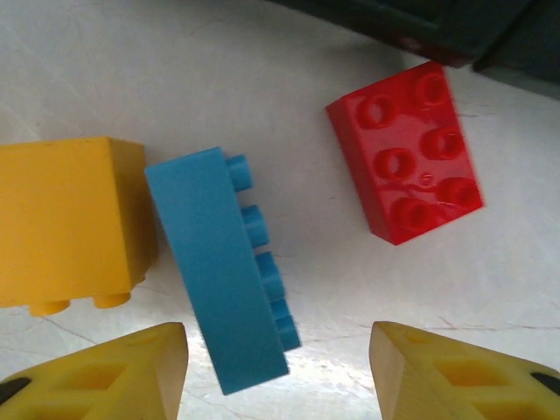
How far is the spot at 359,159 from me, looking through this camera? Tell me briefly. Seen from the camera, the spot at 359,159 lies at a depth of 0.105 m.
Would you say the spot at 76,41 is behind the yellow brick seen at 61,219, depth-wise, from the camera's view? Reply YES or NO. YES
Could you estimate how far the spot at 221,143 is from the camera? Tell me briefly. The range from the camera to the spot at 221,143 is 0.113 m.
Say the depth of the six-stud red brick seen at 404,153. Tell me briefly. Along the camera's viewing axis, the six-stud red brick seen at 404,153 is 0.099 m out.
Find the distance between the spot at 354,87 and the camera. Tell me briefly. The z-distance from the camera to the spot at 354,87 is 0.115 m.
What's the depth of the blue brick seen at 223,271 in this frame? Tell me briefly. The blue brick seen at 223,271 is at a depth of 0.087 m.
